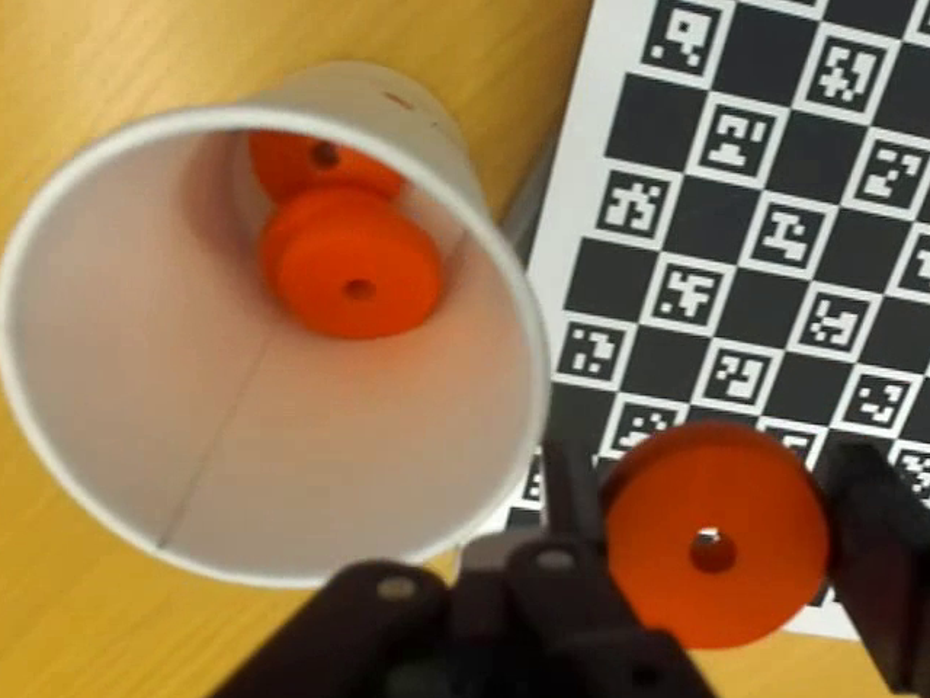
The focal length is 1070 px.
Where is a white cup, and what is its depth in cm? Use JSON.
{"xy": [279, 450], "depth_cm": 22.0}
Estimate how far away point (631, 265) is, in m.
0.262
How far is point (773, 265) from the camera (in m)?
0.265
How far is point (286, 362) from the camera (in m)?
0.247
